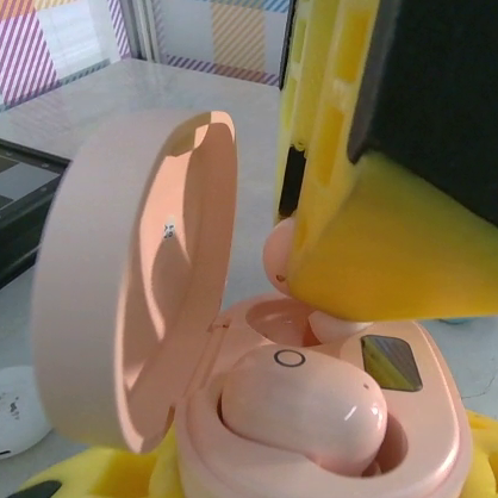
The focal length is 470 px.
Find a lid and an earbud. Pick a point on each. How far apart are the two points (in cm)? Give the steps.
Lid: pixel (114, 267), depth ≈ 4.2 cm
Earbud: pixel (305, 402), depth ≈ 5.4 cm
Difference in the image plane ≈ 2.3 cm
Depth difference = 5.4 − 4.2 = 1.2 cm
Total distance = √(difference in the image plane² + depth difference²) = √(2.3² + 1.2²) = 2.6 cm
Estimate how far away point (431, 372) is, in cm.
7.1
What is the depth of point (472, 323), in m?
0.321
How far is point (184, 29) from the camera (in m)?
0.724
